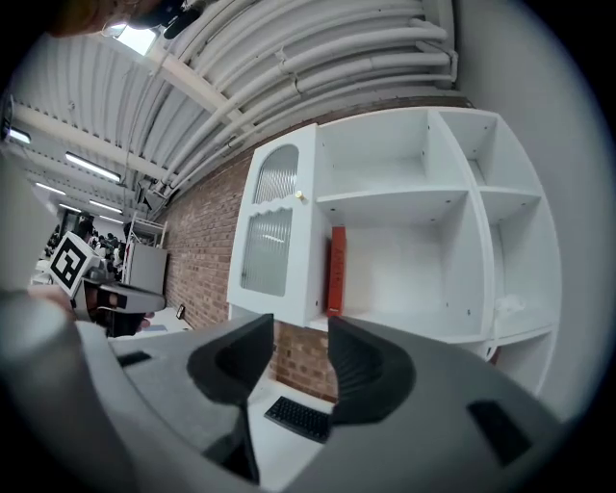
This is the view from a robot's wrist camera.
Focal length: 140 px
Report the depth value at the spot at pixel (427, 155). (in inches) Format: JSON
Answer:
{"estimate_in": 15.9}
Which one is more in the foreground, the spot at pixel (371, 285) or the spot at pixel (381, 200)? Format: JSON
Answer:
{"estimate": "spot at pixel (381, 200)"}
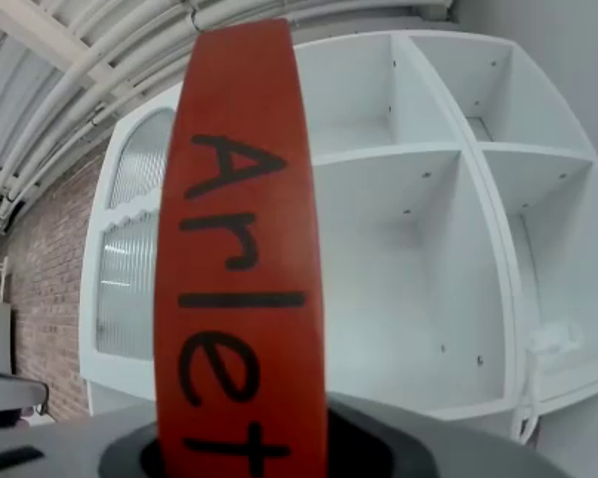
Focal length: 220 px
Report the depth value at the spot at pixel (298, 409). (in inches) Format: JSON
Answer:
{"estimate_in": 1.8}
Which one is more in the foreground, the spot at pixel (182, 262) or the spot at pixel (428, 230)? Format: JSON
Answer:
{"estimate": "spot at pixel (182, 262)"}
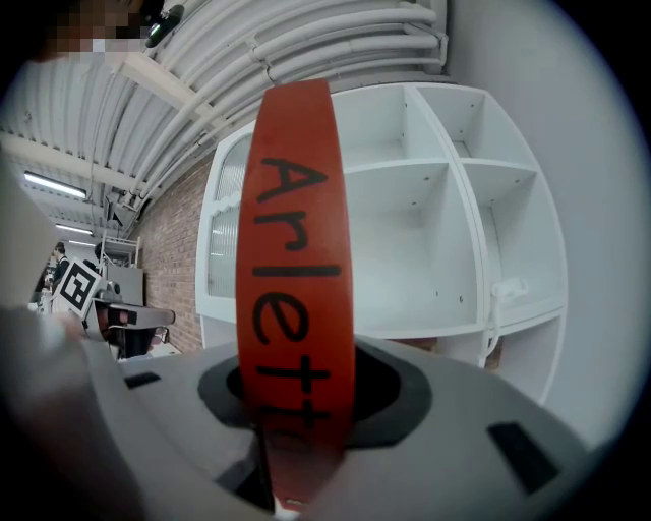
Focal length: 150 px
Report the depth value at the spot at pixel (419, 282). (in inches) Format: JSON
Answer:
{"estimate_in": 17.1}
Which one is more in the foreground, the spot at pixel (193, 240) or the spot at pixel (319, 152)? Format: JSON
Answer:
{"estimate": "spot at pixel (319, 152)"}
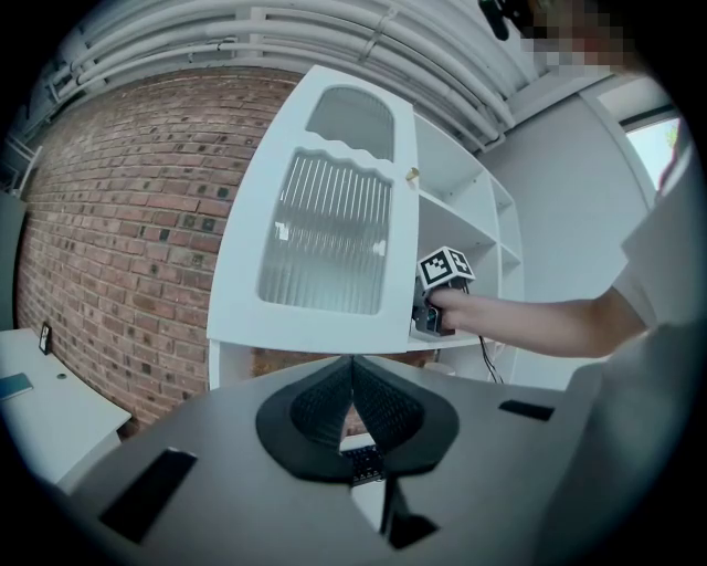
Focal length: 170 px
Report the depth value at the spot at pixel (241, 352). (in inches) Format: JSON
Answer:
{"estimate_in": 12.7}
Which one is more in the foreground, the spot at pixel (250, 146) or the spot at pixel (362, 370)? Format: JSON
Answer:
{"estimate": "spot at pixel (362, 370)"}
